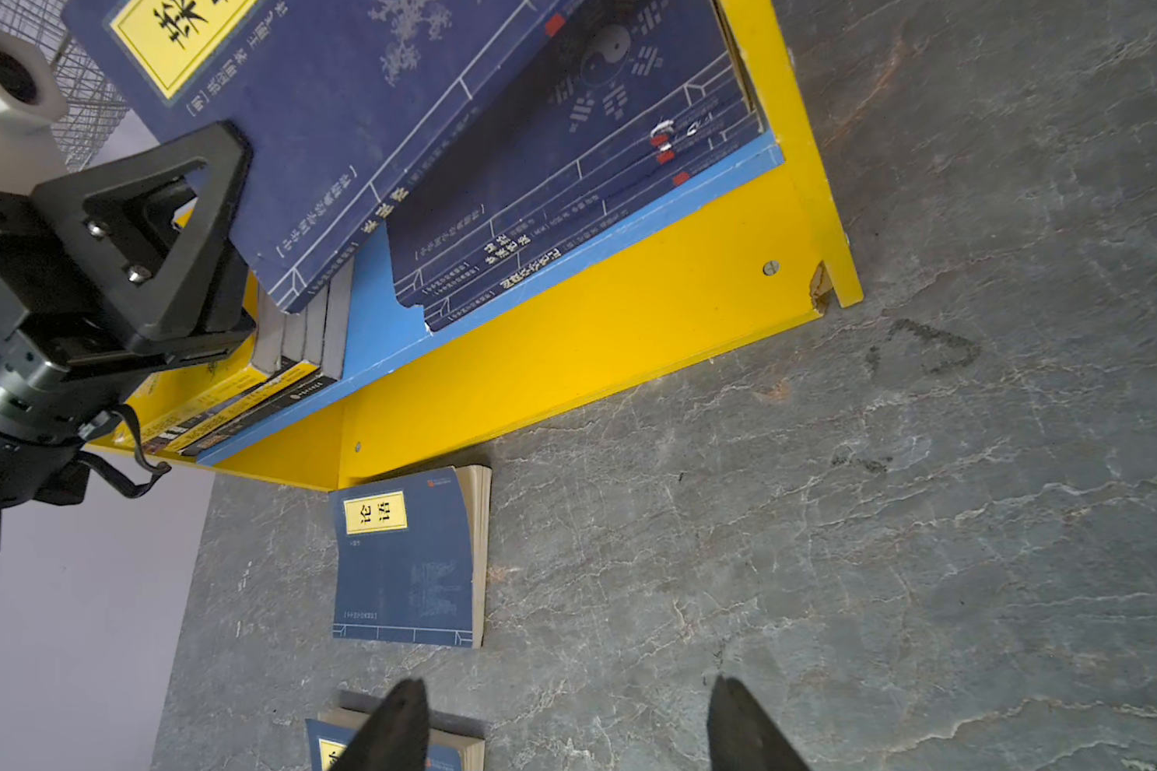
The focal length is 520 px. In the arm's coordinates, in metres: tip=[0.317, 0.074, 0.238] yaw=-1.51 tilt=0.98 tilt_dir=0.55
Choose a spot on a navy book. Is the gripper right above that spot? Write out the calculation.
Navy book: at (415, 522)
Where the gripper would land: (819, 656)
Gap right in the image ≈ -0.301 m
Gap up in the image ≈ 0.088 m
Image right, in the arm's axes = (cos(yaw), sin(yaw)) = (cos(-1.51), sin(-1.51)) = (0.061, -0.998)
Image up, in the arm's axes = (-sin(yaw), cos(yaw)) = (0.998, 0.061)
Move = gap right * image right + gap up * image up = -0.301 * (0.061, -0.998) + 0.088 * (0.998, 0.061) = (0.069, 0.306) m
Goal = tip + move = (0.317, 0.074) + (0.069, 0.306) = (0.386, 0.380) m
Distance to move = sqrt(0.069^2 + 0.306^2) = 0.314 m
Lined up (within 0.02 m)? 0.314 >= 0.02, so no
